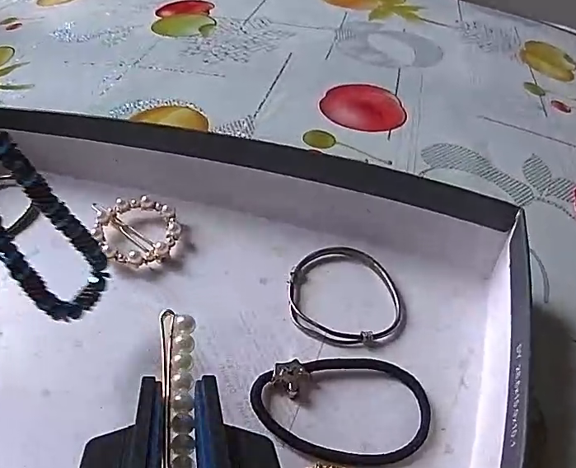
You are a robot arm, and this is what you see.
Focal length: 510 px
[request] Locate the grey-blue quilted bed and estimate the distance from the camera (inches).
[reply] This image doesn't seem to have a grey-blue quilted bed in it.
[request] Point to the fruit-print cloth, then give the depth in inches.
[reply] x=428, y=62, 14.4 inches
